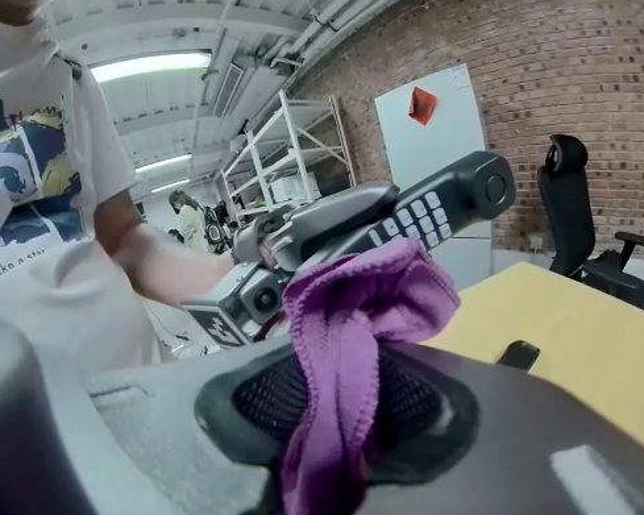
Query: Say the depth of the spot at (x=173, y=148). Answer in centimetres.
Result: Around 337 cm.
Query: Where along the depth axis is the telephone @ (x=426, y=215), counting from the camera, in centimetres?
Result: 12 cm.
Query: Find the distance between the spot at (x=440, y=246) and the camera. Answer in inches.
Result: The depth is 39 in.
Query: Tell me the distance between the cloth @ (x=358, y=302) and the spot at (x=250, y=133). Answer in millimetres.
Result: Approximately 2647 mm.
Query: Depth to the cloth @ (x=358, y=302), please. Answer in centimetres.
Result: Close to 9 cm.
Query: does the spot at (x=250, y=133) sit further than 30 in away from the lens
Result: yes
